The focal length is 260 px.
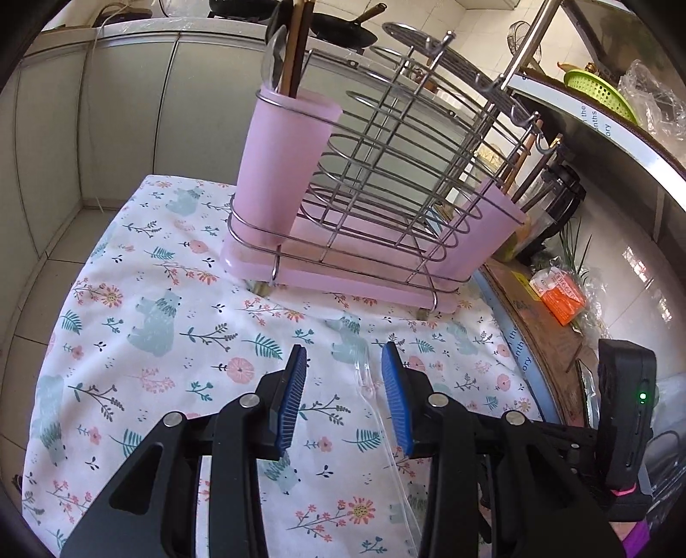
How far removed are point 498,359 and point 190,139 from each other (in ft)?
3.340

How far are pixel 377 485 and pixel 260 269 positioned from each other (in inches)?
7.47

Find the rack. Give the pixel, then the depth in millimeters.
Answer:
[365, 274], 245 millimeters

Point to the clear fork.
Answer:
(368, 386)

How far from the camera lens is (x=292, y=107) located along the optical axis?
0.130 m

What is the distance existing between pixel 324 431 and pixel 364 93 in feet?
3.096

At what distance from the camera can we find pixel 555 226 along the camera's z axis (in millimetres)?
465

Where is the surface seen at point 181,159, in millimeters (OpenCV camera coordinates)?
(-575, -437, 733)

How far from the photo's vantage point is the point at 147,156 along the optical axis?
669mm

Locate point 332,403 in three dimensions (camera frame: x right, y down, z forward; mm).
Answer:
(-8, 91, 186)

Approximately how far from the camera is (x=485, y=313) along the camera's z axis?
1.131ft

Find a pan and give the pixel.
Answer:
(343, 30)

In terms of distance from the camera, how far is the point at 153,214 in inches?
8.74

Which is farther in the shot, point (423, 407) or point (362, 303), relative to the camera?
point (362, 303)

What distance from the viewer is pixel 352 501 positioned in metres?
0.131

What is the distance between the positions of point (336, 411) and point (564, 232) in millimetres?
709

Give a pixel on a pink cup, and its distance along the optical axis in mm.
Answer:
[279, 171], 164 mm

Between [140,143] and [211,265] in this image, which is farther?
[140,143]

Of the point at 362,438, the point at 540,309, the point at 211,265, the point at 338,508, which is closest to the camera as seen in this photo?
the point at 338,508

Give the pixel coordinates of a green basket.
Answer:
[596,89]

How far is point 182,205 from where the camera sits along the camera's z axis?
0.825ft

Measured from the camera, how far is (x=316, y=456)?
150mm
